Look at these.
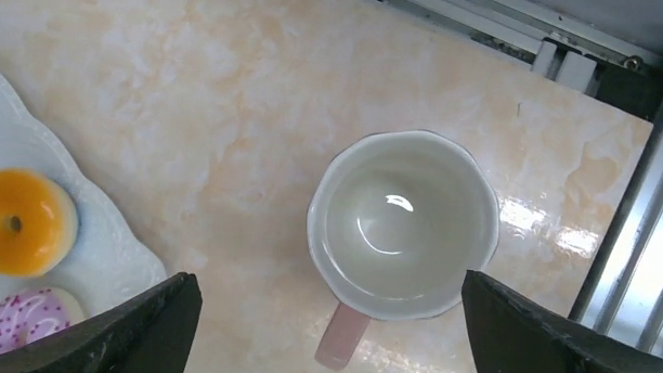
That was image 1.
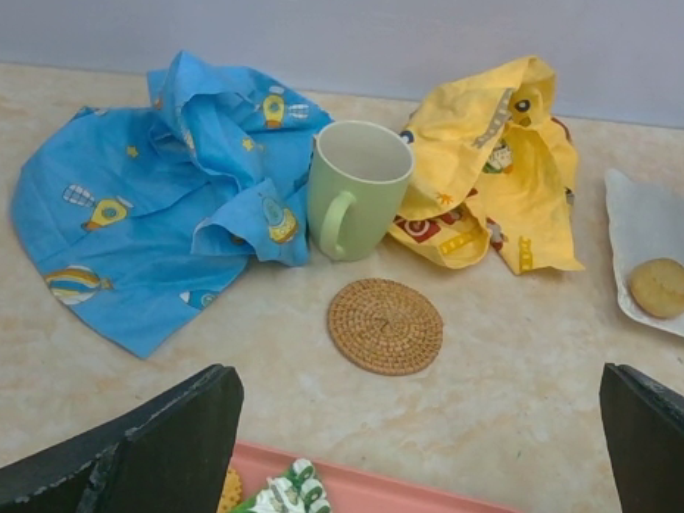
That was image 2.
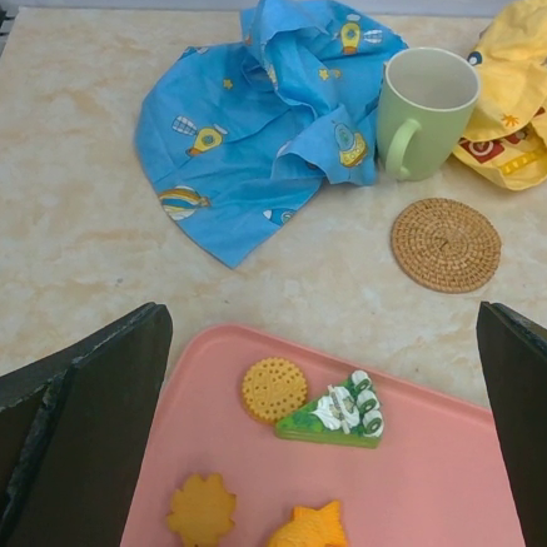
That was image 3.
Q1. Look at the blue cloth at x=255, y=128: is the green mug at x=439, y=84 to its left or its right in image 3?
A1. Right.

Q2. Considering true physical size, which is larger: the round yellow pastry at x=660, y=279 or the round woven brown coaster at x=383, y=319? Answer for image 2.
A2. The round woven brown coaster.

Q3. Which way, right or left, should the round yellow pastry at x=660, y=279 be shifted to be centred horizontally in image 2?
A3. Left.

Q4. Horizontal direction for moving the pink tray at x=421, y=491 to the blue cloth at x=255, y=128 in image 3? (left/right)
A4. Left.

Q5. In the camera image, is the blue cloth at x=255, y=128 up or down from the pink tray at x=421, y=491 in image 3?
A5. Up.

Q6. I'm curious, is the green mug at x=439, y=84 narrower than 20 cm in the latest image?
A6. Yes.

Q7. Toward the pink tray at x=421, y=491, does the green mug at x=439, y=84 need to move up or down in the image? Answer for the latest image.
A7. Down.

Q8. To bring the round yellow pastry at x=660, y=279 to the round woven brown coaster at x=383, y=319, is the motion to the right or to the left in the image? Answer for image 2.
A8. Left.

